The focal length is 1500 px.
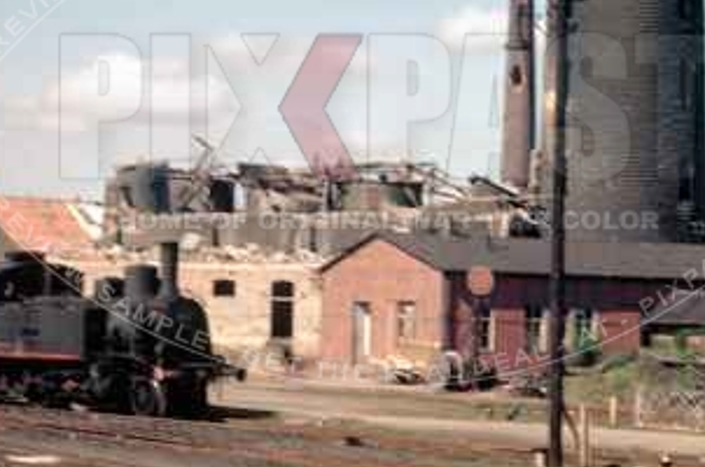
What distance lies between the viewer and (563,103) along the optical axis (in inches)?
991

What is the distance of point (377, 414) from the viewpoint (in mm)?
35836

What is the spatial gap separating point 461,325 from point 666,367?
6922 millimetres

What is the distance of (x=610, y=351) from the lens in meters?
45.9

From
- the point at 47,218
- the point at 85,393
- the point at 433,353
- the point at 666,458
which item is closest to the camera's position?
the point at 666,458

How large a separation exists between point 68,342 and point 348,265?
16.4m

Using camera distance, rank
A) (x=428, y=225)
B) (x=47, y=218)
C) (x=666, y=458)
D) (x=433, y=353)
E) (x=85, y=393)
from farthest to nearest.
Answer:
(x=47, y=218)
(x=428, y=225)
(x=433, y=353)
(x=85, y=393)
(x=666, y=458)

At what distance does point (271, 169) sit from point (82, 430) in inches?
1320

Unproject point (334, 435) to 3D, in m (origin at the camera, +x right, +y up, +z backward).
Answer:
(-0.35, -4.00, -30.13)

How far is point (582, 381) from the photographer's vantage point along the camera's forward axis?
3982 centimetres

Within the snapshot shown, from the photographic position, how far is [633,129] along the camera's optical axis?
167 feet

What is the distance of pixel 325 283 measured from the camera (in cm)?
4841

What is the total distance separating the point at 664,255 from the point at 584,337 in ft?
17.4

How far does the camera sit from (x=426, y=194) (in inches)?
2306

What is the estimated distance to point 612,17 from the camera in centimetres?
5125

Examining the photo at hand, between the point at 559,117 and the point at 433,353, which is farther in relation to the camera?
the point at 433,353

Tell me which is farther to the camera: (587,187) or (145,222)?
(145,222)

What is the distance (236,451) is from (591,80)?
28.9 meters

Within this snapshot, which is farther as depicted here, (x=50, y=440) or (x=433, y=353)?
(x=433, y=353)

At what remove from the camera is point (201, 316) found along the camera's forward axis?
109ft

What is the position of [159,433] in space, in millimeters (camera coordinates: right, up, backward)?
(-3642, -3767, -28747)

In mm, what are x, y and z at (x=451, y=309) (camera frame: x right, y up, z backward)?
(2898, -2209, -44049)

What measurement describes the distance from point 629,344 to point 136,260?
18.9 meters
